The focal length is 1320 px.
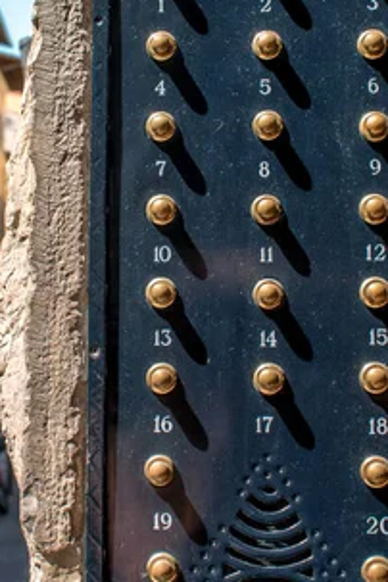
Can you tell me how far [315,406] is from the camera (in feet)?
6.49

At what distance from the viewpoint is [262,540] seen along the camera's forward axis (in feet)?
6.47

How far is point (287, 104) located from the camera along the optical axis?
6.62 feet

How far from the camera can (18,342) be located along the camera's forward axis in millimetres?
2023

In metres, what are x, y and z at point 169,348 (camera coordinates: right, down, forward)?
(-0.04, 0.09, 1.99)

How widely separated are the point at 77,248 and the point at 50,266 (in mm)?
48

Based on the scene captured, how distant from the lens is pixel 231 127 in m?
2.01

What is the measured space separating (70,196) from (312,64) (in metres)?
0.42

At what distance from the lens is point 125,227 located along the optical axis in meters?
2.01

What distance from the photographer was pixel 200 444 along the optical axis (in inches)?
77.8

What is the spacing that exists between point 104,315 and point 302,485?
0.38 metres

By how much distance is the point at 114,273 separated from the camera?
6.55 feet

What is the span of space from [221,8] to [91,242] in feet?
1.37

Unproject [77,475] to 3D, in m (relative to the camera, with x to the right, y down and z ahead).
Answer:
(-0.17, 0.27, 1.98)

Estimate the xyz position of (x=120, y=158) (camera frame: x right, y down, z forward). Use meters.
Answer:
(-0.11, -0.20, 2.01)

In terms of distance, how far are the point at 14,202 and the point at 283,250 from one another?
43 centimetres

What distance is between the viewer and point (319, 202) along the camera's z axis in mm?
2007

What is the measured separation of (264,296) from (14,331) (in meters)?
0.39
